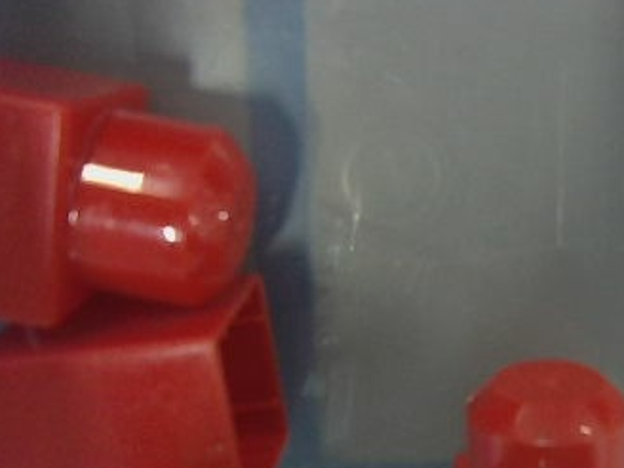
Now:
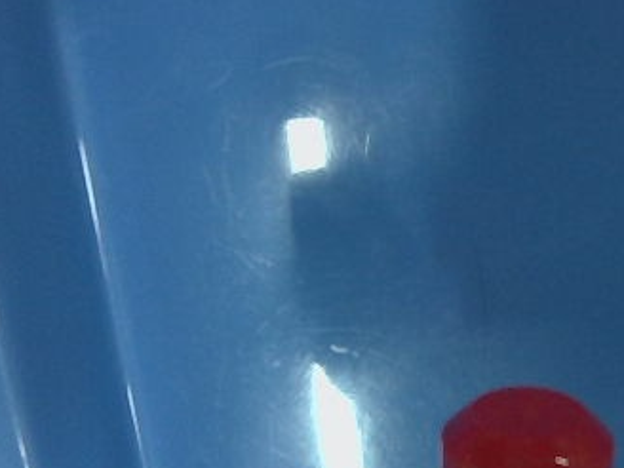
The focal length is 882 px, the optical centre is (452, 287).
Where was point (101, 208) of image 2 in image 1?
out of view
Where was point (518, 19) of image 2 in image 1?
out of view
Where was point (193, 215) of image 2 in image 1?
out of view
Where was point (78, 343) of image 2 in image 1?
out of view
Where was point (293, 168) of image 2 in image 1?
out of view
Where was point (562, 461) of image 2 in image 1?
moved
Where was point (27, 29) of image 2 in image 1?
out of view
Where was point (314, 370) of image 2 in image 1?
out of view
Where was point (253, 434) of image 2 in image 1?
out of view
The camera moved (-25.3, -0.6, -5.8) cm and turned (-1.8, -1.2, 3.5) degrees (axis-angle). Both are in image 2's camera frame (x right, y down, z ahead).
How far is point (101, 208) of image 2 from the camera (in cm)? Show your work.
Match in image 1: out of view, so can't triangulate
Estimated depth ≈ 19.9 cm
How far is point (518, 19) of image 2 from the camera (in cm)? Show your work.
Match in image 1: out of view, so can't triangulate
Estimated depth ≈ 19.0 cm
